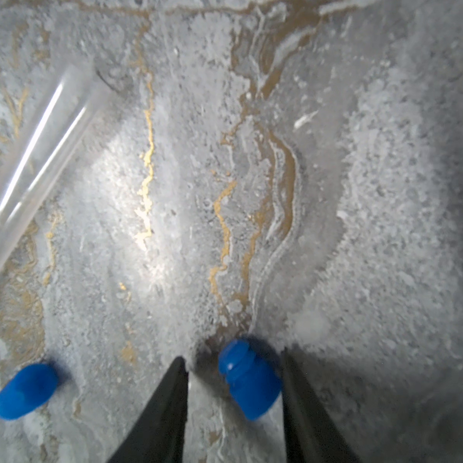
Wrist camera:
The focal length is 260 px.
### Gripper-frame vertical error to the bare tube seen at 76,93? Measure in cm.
8.6cm up

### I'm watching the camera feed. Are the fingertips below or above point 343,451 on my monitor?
above

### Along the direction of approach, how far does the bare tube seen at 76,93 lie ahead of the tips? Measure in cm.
~3.8cm

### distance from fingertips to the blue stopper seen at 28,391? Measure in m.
~0.084m

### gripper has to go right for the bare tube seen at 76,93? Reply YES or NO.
NO

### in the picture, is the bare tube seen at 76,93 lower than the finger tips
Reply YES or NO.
NO

